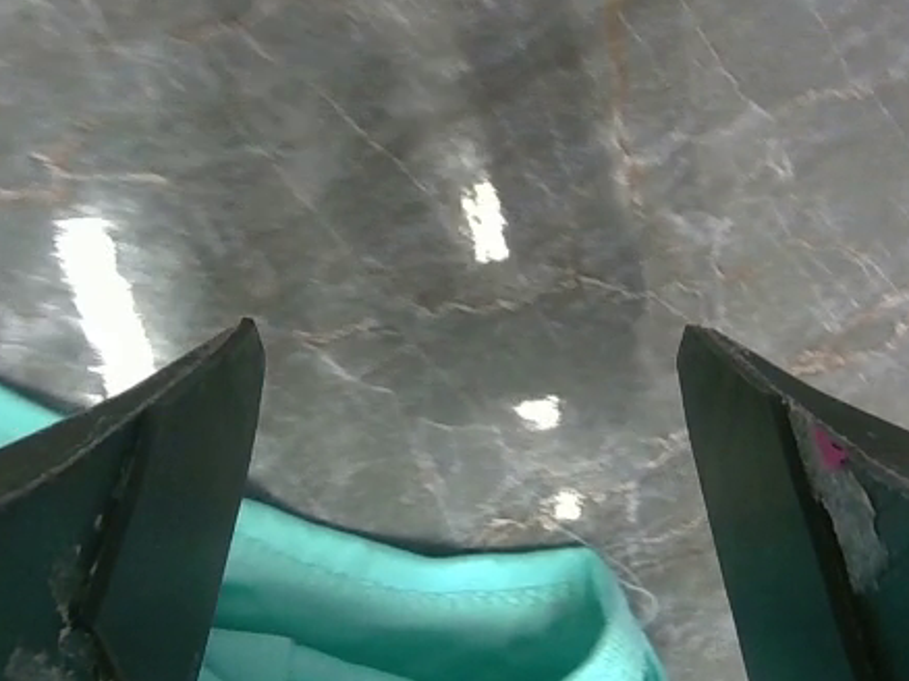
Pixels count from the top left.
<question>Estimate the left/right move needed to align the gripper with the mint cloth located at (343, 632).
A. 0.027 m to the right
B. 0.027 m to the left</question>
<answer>B</answer>
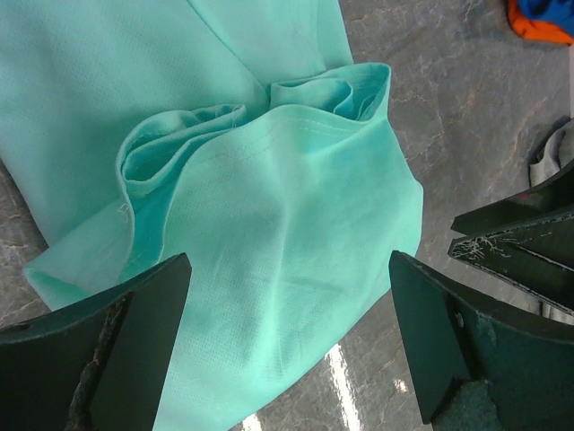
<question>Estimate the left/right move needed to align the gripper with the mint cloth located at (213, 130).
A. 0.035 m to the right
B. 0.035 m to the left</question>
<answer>B</answer>
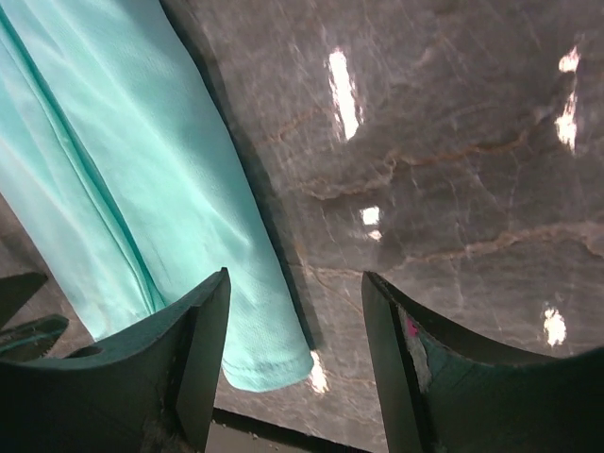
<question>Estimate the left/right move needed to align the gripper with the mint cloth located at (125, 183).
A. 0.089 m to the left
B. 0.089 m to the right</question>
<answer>A</answer>
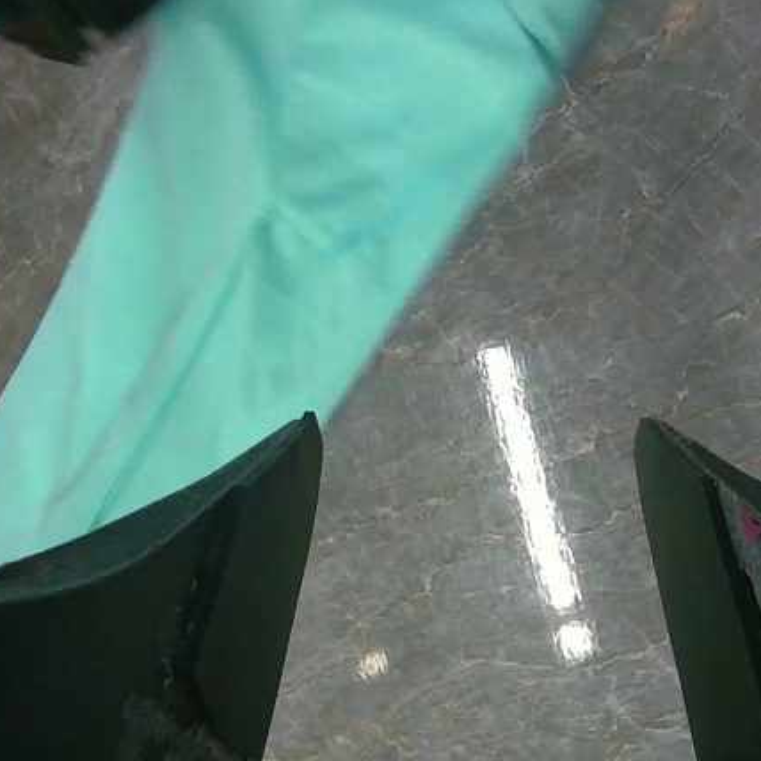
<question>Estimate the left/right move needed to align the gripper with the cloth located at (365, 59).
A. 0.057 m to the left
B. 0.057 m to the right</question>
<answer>A</answer>
